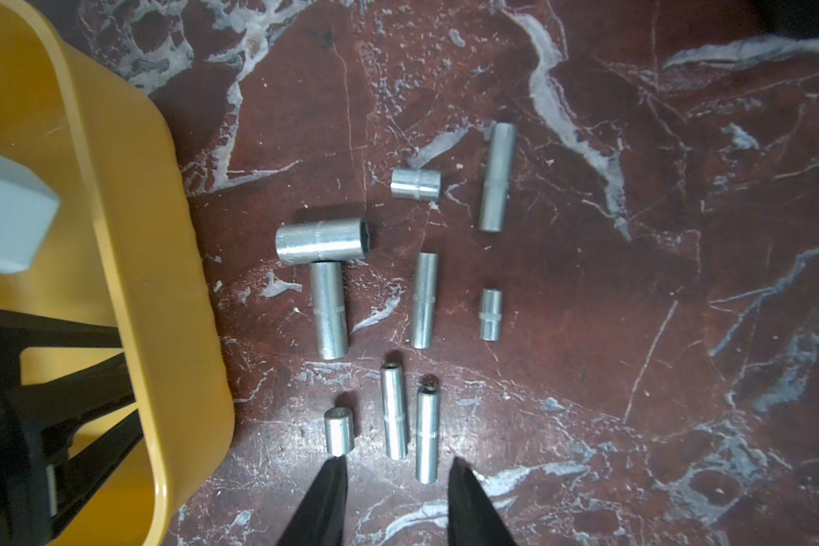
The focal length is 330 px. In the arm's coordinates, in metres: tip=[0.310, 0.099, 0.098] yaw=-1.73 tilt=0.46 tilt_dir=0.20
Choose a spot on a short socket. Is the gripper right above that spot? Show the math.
Short socket: at (415, 184)
Where the gripper would land: (422, 379)
Offset right in the picture ≈ -0.003 m
Offset up in the picture ≈ 0.096 m
Picture right, in the arm's axes = (cos(yaw), sin(yaw)) = (cos(-1.73), sin(-1.73)) = (-0.159, -0.987)
Picture up, in the arm's axes = (-sin(yaw), cos(yaw)) = (0.987, -0.159)
Move = offset right * picture right + offset up * picture up = -0.003 * (-0.159, -0.987) + 0.096 * (0.987, -0.159) = (0.095, -0.012) m
Target = tip + move = (0.310, 0.099) + (0.095, -0.012) = (0.405, 0.087) m
Length of the move = sqrt(0.095^2 + (-0.012)^2) = 0.096 m
Lined up (within 0.02 m)? 0.096 >= 0.02, so no
